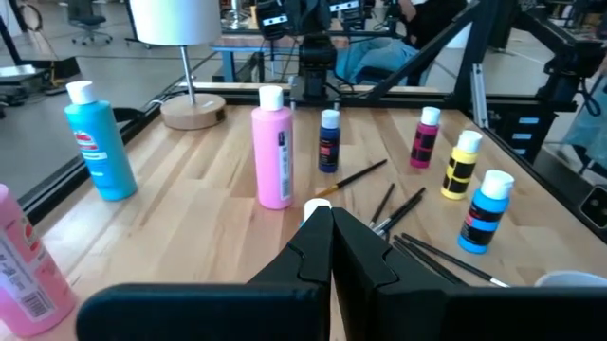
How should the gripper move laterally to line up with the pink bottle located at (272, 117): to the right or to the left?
left

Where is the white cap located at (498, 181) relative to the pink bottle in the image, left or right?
right

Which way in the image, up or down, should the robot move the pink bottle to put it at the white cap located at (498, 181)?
down

